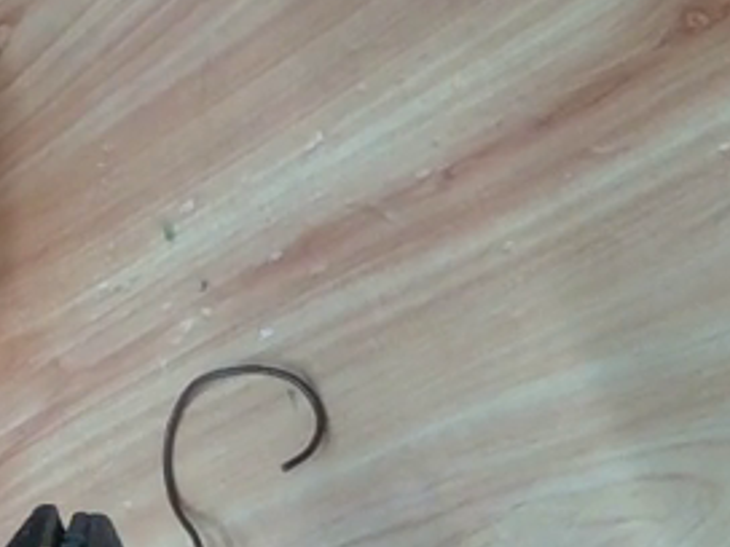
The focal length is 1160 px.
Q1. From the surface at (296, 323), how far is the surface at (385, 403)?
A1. ~0.028 metres

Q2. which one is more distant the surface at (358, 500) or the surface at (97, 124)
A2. The surface at (97, 124)

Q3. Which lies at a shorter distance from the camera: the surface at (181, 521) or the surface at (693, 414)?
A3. The surface at (693, 414)

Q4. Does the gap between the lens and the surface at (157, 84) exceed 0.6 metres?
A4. No

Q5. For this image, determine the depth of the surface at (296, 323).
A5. ~0.266 metres

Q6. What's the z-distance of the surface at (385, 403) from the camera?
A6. ~0.254 metres

